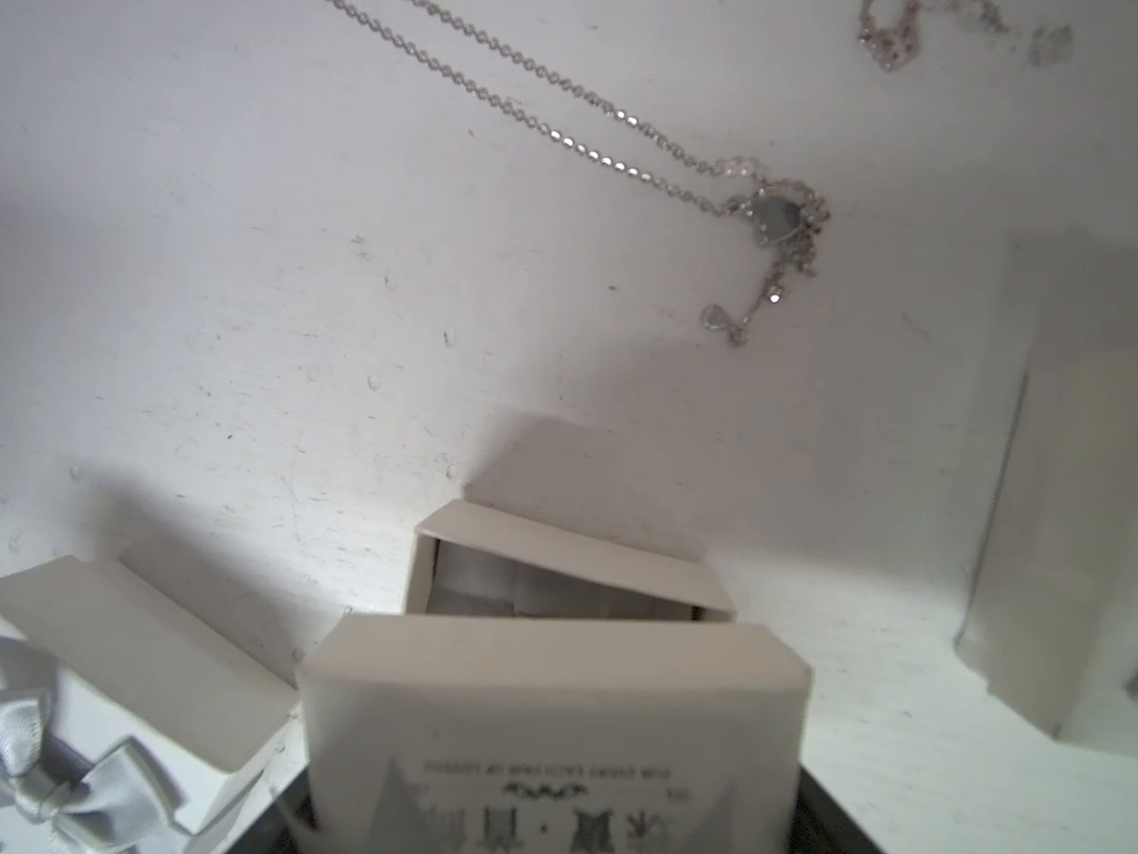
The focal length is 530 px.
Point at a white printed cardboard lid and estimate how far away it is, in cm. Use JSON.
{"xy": [555, 739], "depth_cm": 7.1}
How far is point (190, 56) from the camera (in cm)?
14.0
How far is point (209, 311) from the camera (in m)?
0.147
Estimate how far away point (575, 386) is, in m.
0.141
